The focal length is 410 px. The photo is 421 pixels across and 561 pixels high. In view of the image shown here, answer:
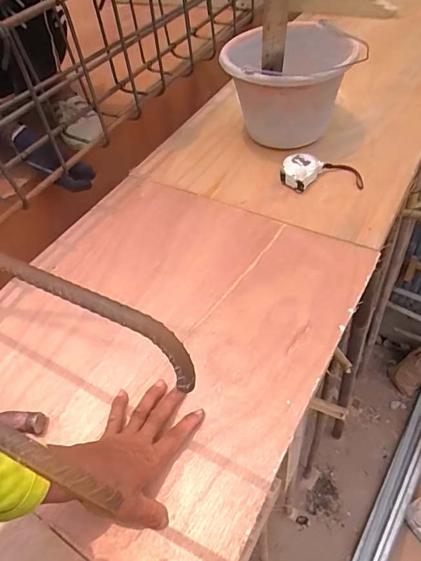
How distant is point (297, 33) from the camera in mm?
815

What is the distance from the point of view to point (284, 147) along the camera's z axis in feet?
2.690

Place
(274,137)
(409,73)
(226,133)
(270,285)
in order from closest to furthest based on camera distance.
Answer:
(270,285) < (274,137) < (226,133) < (409,73)

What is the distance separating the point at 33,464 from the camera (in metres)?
0.178

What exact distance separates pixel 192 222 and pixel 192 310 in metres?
0.194

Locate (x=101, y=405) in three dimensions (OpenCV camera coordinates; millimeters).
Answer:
(-139, 161, 520)

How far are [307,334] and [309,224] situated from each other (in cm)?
22.9

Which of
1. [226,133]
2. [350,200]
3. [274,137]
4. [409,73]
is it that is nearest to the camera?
[350,200]

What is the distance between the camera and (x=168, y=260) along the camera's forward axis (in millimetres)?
662

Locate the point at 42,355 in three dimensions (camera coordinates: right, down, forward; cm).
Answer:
(-23.7, 10.6, 57.4)

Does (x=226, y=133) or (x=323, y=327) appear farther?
(x=226, y=133)

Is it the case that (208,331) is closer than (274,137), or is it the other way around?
(208,331)

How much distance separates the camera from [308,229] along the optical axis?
0.688m

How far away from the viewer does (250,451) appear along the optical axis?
460 millimetres

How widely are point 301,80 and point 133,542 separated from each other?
0.713 m

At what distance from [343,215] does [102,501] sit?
62.4cm

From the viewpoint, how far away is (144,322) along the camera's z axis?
230 millimetres

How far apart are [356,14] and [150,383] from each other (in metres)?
1.349

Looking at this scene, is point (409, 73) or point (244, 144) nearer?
point (244, 144)

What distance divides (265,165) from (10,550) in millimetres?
716

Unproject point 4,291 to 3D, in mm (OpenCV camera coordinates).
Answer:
(-330, 18, 652)

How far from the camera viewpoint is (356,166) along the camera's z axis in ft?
2.546

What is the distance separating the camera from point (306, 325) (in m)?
0.557
